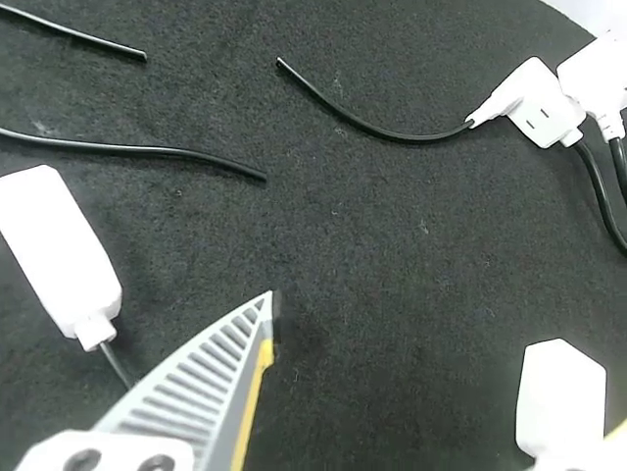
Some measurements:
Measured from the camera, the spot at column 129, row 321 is 6.0 inches away.
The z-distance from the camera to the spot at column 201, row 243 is 6.8 inches.
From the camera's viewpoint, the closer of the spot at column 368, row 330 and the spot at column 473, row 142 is the spot at column 368, row 330.
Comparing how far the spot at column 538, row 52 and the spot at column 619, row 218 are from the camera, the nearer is the spot at column 619, row 218.
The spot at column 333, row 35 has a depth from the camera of 9.8 inches.
